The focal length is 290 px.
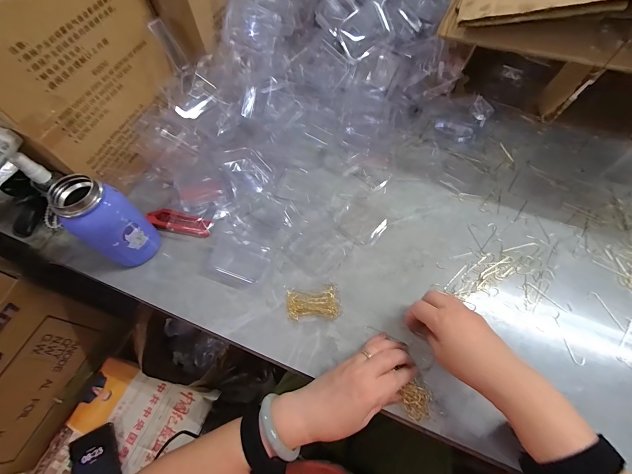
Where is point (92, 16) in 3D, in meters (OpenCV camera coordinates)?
(-0.306, -0.302, 0.403)

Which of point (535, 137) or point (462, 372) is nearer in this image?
point (462, 372)

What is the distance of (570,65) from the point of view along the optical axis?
531mm

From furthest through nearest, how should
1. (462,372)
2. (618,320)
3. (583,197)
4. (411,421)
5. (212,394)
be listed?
(212,394) → (583,197) → (618,320) → (411,421) → (462,372)

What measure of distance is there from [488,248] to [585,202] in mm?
206

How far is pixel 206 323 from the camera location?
1.354 feet

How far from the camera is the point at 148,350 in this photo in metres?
0.67

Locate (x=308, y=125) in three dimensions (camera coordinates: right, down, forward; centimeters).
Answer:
(-1.4, -20.5, 53.8)

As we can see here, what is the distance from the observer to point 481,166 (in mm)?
526

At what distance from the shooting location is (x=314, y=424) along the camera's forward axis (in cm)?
30.6

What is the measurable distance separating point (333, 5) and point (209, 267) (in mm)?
567

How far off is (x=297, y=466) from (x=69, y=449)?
19.10 inches

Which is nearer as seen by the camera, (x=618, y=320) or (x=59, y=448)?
(x=618, y=320)

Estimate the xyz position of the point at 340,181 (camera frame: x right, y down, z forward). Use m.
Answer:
(0.042, -0.099, 0.520)

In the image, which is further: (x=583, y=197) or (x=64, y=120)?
(x=583, y=197)

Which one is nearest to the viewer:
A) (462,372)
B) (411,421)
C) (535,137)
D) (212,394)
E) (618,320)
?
(462,372)

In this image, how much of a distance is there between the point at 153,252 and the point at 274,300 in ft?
0.69

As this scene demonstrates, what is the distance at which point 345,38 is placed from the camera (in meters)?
0.56

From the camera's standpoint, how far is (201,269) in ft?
1.45

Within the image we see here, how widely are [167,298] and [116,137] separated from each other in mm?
277

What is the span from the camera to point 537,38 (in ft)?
1.29

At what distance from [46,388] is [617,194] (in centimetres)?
109.8

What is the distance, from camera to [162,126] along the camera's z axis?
538 mm
